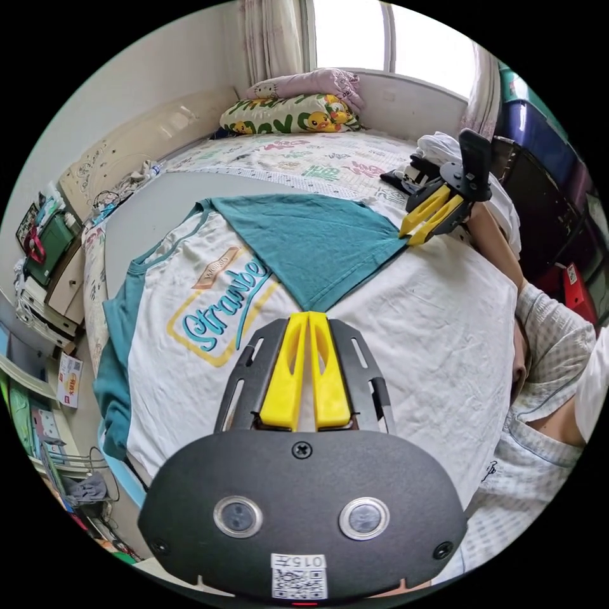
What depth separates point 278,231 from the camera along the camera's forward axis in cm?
31.4

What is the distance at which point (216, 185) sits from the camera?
0.474 m

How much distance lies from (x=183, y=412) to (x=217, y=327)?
0.430ft

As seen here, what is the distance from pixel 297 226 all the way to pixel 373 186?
320 millimetres

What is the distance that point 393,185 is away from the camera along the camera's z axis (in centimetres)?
43.4

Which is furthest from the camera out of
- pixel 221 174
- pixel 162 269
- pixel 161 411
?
pixel 221 174

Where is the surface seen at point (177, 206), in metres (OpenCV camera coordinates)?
(-0.430, -0.348, 0.436)

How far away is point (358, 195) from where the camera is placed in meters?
0.391

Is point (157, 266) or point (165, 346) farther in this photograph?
point (157, 266)

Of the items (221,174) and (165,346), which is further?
(221,174)

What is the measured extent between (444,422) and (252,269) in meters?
0.362

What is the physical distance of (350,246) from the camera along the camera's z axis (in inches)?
11.43

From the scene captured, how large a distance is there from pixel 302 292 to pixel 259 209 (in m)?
0.245

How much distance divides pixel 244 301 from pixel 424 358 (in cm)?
26.4

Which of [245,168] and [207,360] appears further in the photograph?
[245,168]

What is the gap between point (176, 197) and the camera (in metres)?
0.480

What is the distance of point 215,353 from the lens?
0.718ft

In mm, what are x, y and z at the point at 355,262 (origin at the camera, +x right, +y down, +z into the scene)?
(78, -77, 273)

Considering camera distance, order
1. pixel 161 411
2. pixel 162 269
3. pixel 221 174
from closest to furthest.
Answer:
pixel 161 411, pixel 162 269, pixel 221 174

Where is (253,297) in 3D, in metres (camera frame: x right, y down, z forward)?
(-0.078, -0.020, 0.254)

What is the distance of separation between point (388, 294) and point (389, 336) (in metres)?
0.067

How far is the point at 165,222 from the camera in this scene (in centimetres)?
39.6

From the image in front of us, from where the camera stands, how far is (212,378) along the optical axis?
0.669 ft
